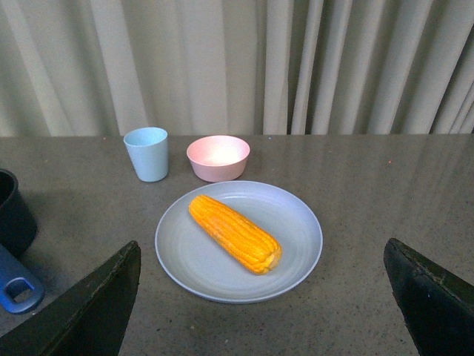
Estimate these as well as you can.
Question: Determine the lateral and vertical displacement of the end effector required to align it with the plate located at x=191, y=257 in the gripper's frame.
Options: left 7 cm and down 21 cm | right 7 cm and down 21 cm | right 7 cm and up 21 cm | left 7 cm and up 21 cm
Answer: left 7 cm and down 21 cm

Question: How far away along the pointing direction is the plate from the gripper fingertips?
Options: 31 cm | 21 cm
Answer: 21 cm

